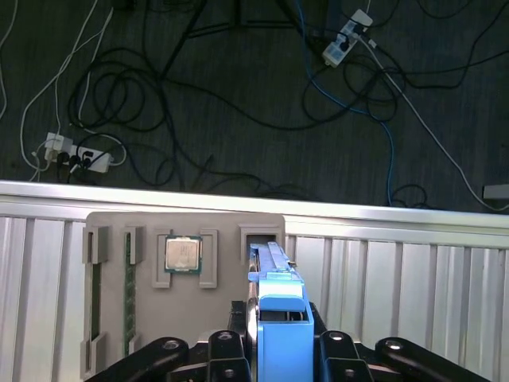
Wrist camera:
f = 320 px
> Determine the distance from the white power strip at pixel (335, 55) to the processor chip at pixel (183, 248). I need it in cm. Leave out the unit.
111
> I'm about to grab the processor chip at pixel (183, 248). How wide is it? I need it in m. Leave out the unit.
0.03
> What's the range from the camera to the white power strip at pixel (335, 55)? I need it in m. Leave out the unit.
1.18
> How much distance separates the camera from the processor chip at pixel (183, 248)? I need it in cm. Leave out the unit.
31
